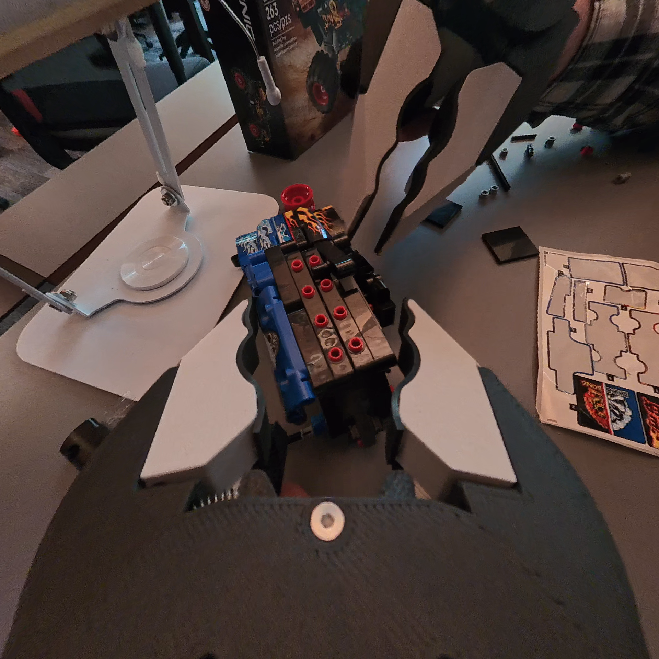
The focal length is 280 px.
Query: which of the point at x=122, y=156 and the point at x=1, y=68 does the camera see from farther away
Result: My answer is the point at x=122, y=156.
Query: Does the camera see the point at x=101, y=277 at a greater distance than the point at x=374, y=178? Answer yes or no.
Result: yes
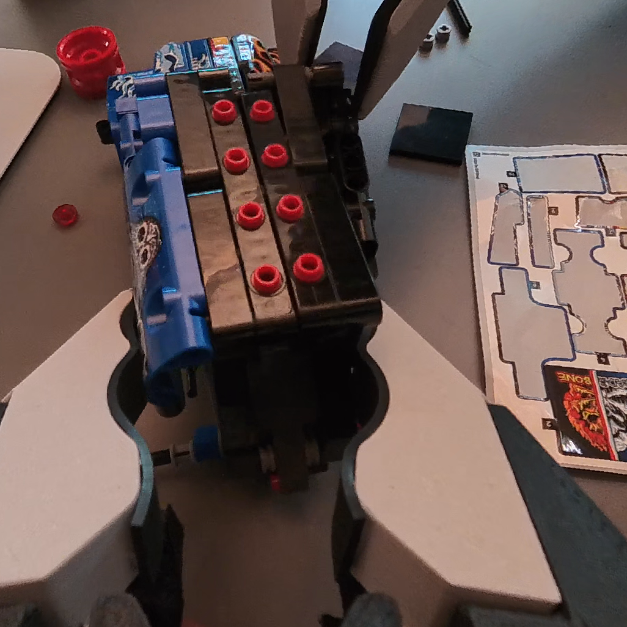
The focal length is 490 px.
Query: which of the point at x=78, y=504 and the point at x=497, y=5 does the camera see from farther away
Result: My answer is the point at x=497, y=5.
Query: Does the camera see the point at x=13, y=323 at a greater distance than the point at x=261, y=475? Answer yes or no.
Result: yes
